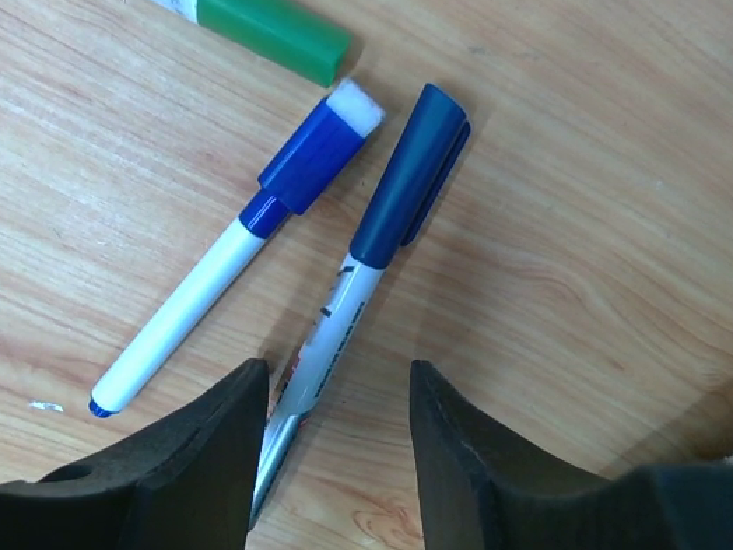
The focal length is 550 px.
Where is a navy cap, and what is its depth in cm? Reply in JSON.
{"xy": [438, 130], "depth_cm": 11.8}
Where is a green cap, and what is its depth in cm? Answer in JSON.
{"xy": [235, 6], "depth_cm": 10.7}
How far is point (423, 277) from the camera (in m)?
0.142
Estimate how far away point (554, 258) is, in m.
0.140
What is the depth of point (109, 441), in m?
0.162
